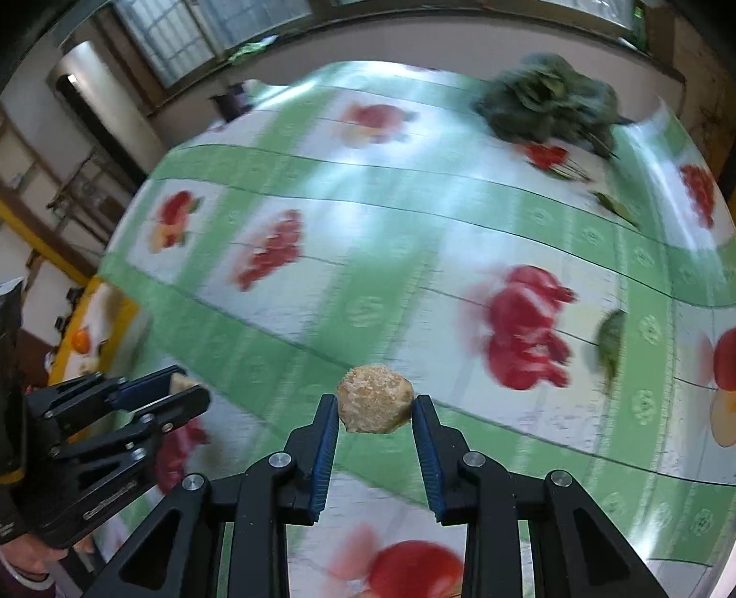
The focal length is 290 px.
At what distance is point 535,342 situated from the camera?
16.1 cm

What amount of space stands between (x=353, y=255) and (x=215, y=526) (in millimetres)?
200

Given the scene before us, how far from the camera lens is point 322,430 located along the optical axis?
9.1 centimetres

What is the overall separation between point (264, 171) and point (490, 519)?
1.200 ft

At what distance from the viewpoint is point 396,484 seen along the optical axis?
141mm

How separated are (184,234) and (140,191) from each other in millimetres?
199

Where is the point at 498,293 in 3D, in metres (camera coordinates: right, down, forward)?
(0.087, -0.005, 0.183)

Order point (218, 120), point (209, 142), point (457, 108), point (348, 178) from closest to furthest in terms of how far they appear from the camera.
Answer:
1. point (348, 178)
2. point (457, 108)
3. point (209, 142)
4. point (218, 120)

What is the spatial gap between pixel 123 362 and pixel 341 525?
10.91 inches

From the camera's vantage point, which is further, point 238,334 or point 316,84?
point 316,84

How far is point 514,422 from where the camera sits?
141mm

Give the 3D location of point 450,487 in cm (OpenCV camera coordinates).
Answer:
(2.2, 5.0, 6.5)

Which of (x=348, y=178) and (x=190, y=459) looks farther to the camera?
(x=348, y=178)

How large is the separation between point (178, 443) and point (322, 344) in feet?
0.50

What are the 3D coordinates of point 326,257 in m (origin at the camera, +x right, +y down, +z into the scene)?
(-0.033, -0.034, 0.234)

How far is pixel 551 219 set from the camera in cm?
20.3

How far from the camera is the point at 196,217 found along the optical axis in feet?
1.01

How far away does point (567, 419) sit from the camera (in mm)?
132

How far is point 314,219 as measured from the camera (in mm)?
262

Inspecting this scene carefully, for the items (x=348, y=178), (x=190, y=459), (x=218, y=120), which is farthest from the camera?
(x=218, y=120)

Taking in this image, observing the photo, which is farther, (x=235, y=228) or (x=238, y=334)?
(x=235, y=228)

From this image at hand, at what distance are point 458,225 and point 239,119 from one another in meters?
0.34

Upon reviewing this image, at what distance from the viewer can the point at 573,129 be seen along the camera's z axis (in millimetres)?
226
